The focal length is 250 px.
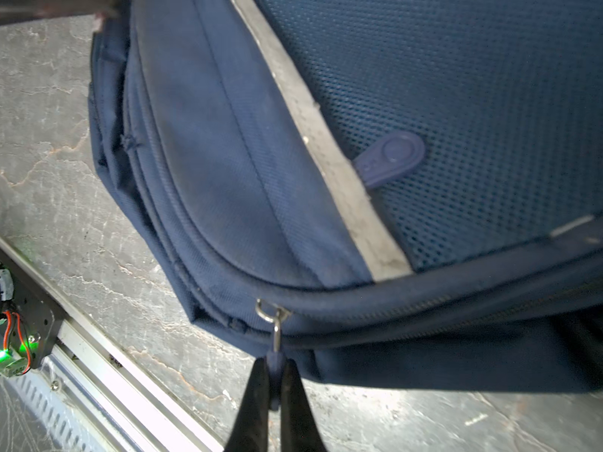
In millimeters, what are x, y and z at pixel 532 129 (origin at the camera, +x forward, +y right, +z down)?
(73, 60, -24)

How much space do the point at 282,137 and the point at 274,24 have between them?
4.6 cm

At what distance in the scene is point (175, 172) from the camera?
9.5cm

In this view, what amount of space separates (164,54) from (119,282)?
0.696 feet

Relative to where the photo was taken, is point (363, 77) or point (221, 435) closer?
point (363, 77)

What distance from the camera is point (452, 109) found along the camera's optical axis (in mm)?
77

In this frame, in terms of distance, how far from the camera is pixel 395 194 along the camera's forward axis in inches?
2.96

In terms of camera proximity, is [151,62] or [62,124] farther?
[62,124]

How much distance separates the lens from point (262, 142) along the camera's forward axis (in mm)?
91

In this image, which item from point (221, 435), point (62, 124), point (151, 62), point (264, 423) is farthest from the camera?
point (62, 124)

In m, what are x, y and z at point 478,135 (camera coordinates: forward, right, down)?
(0.075, 0.048, -0.023)

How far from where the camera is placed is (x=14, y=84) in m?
0.28

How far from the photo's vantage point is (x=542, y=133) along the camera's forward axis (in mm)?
72

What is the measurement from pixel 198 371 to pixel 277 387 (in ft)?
0.57

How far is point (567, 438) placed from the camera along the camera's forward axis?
16.1 cm

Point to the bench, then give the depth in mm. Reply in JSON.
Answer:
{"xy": [418, 414], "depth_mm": 176}

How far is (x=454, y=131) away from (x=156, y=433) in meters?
0.31

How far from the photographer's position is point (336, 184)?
3.10 inches
